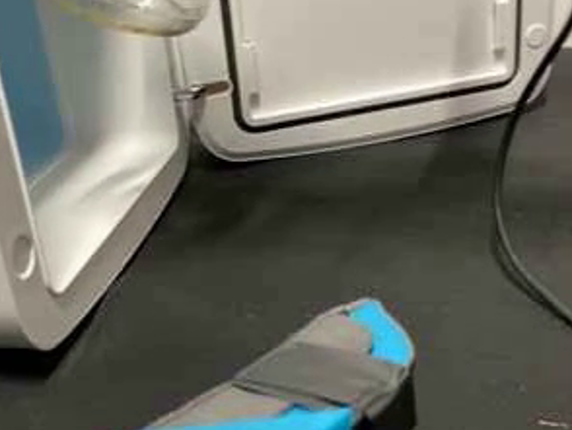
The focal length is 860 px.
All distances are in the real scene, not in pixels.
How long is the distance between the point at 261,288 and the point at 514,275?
121 mm

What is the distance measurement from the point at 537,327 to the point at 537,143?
22.4 cm

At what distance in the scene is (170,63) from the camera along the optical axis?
0.548 meters

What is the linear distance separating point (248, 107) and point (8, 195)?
0.256 metres

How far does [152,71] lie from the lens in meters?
0.548

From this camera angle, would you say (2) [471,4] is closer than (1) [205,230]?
No

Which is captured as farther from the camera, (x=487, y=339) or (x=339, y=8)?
(x=339, y=8)

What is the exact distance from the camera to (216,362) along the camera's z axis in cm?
37.1

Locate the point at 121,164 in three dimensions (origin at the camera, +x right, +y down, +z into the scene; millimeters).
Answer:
(-103, -32, 542)

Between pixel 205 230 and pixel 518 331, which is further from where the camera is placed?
pixel 205 230

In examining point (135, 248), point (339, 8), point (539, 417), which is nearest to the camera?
point (539, 417)

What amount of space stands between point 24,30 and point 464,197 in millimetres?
280

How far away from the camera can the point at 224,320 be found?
0.405 metres

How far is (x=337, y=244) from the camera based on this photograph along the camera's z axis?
0.468 m

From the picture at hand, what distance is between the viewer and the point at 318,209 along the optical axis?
514mm

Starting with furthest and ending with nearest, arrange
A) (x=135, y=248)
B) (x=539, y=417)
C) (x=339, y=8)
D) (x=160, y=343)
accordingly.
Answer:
(x=339, y=8) > (x=135, y=248) > (x=160, y=343) > (x=539, y=417)

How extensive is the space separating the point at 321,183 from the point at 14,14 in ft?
0.691

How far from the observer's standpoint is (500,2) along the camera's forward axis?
0.604 m

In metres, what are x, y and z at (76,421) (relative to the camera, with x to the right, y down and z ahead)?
(-0.083, 0.082, 0.341)

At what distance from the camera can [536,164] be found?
0.541m

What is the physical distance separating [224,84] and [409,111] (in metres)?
0.132

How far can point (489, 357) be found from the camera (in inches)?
14.10

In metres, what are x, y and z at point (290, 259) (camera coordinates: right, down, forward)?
(0.002, 0.024, 0.455)
